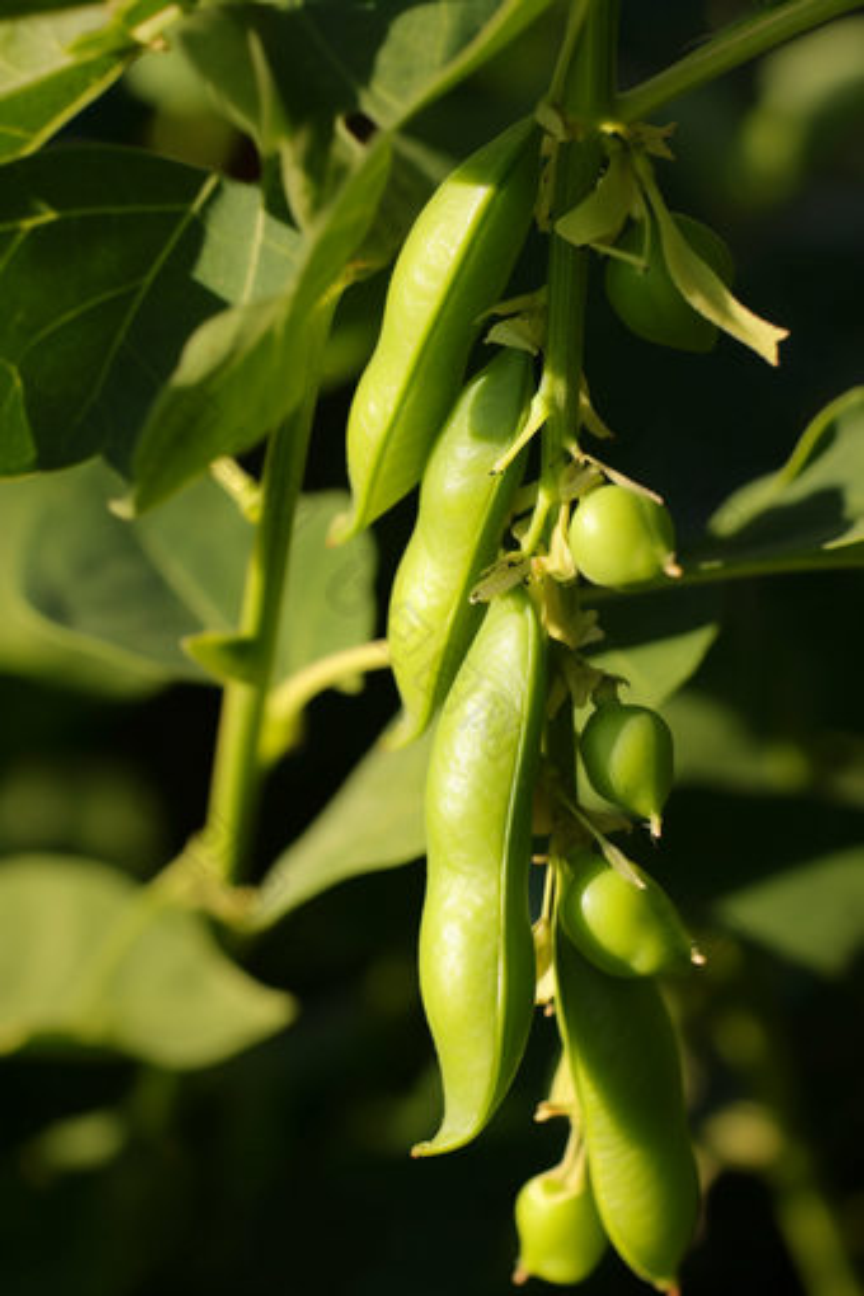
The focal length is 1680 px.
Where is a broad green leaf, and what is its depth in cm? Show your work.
Position in the image: (252, 354)
Edge pixels: (135, 512), (390, 148)
Size in the image = sqrt((390 - 135)^2 + (512 - 148)^2) = 444 px
Real size: about 5.4 cm
Depth = focal length * real size / size in the image = 1680 * 5.4 / 444 = 20.4 cm
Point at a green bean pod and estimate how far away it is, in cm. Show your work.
Position in the image: (481, 870)
Edge pixels: (461, 1144), (501, 595)
Size in the image = sqrt((501 - 461)^2 + (1144 - 595)^2) = 550 px
Real size: about 7.5 cm
Depth = focal length * real size / size in the image = 1680 * 7.5 / 550 = 22.9 cm
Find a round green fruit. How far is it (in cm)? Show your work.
Position in the image: (661, 290)
Edge pixels: (661, 344), (674, 217)
Size in the image = sqrt((674 - 661)^2 + (344 - 217)^2) = 128 px
Real size: about 1.7 cm
Depth = focal length * real size / size in the image = 1680 * 1.7 / 128 = 22.3 cm
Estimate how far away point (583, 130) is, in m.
0.224
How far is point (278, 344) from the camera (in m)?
0.205
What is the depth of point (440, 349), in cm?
23.2
